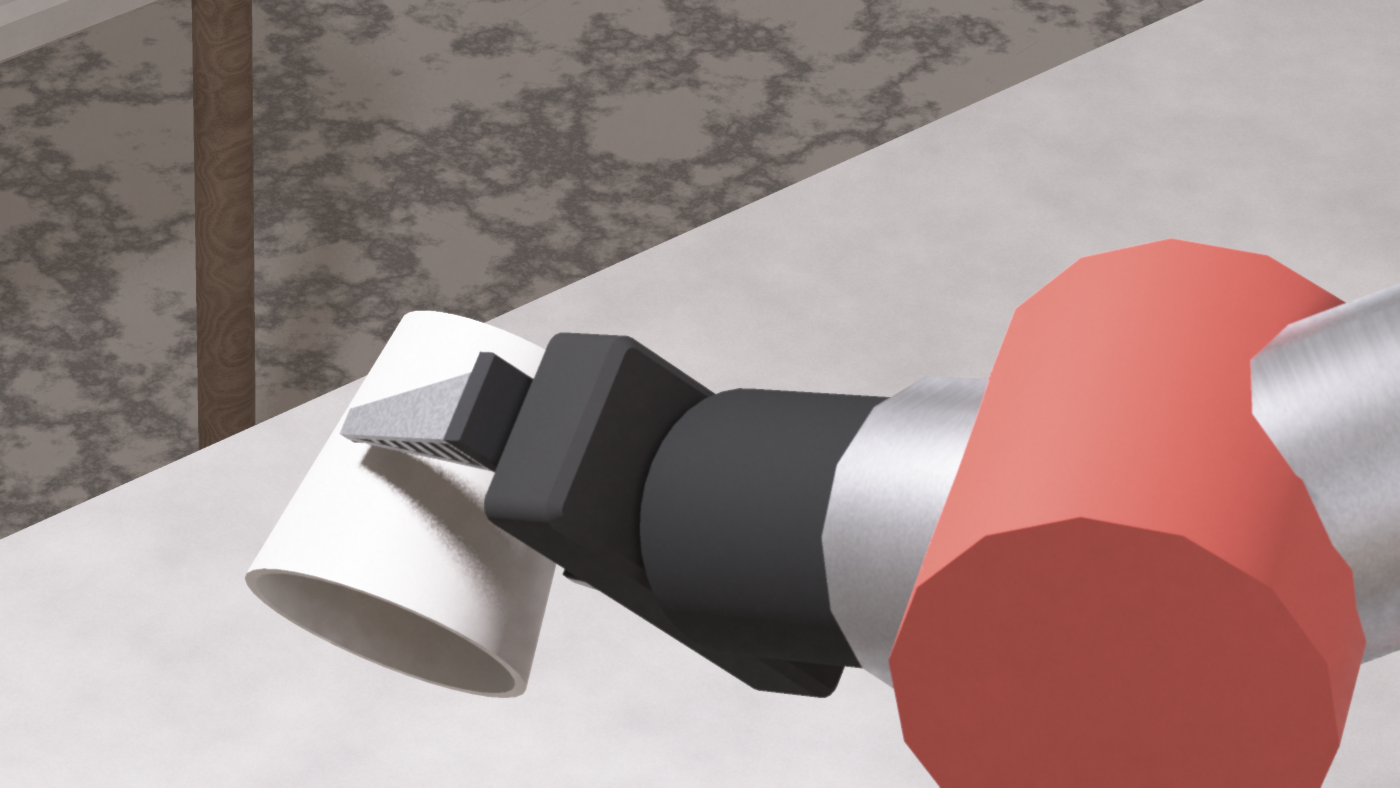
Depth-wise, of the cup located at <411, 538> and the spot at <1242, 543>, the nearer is the spot at <1242, 543>.
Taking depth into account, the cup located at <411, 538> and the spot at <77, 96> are 7 feet apart.
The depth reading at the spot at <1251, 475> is 4 feet.
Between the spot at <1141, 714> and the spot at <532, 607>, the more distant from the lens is the spot at <532, 607>.
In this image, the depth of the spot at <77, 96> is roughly 12 feet.
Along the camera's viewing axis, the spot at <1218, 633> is 4 feet out.
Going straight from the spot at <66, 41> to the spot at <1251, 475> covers 8 feet.
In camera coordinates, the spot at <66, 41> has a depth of 12 feet.
